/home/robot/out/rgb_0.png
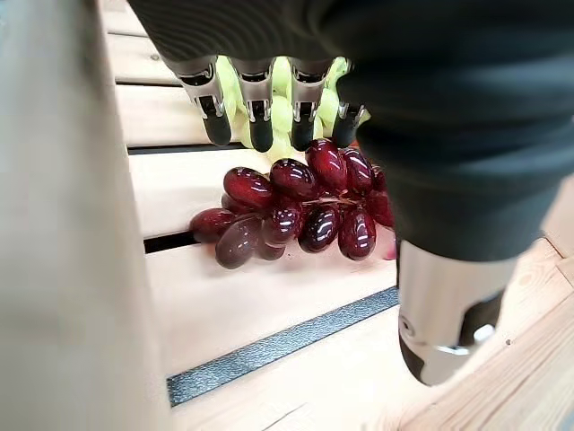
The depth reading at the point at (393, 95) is 53 mm.
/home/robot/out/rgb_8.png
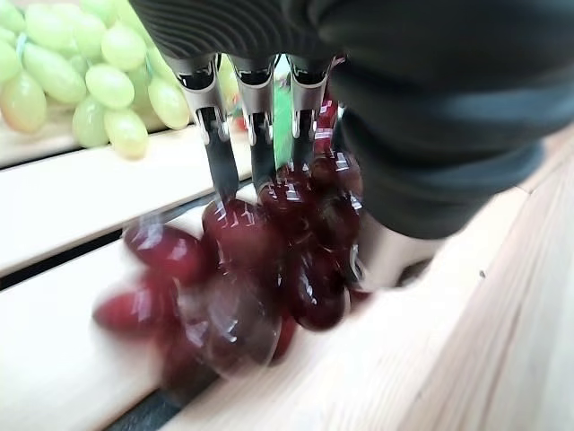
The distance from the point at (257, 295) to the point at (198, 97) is 91 mm.
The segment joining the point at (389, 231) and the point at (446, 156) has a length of 30 mm.
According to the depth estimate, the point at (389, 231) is 89 mm from the camera.
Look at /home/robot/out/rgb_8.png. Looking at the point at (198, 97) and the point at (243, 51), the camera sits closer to the point at (243, 51).
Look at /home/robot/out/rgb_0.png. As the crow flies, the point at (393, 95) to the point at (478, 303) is 58 mm.
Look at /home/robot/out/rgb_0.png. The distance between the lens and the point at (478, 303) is 75 mm.
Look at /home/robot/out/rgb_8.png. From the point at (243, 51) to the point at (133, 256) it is 100 mm.
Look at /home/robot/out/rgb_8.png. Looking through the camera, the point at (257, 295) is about 126 mm away.
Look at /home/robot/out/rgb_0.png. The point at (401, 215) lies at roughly 71 mm from the camera.
